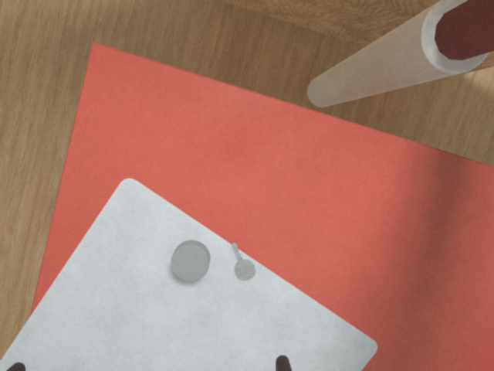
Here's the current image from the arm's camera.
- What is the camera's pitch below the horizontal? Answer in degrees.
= 81
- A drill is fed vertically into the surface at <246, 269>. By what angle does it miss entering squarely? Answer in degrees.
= 0
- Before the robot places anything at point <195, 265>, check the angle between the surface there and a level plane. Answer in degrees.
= 0
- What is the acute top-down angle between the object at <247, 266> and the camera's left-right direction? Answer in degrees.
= 59
